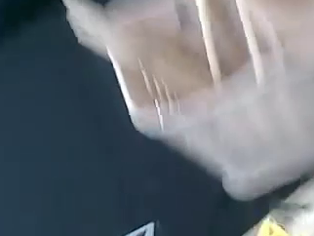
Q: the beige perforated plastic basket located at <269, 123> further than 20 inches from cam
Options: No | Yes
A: No
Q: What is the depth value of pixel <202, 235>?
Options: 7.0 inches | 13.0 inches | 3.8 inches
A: 13.0 inches
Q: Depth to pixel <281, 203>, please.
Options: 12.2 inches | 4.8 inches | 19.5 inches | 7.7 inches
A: 12.2 inches
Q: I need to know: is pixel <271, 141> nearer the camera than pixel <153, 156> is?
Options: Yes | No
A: Yes
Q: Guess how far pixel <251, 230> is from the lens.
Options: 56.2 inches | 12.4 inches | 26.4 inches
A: 12.4 inches
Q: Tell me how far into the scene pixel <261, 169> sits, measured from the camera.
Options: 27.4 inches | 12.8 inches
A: 12.8 inches
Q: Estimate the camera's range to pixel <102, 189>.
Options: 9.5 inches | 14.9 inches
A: 14.9 inches
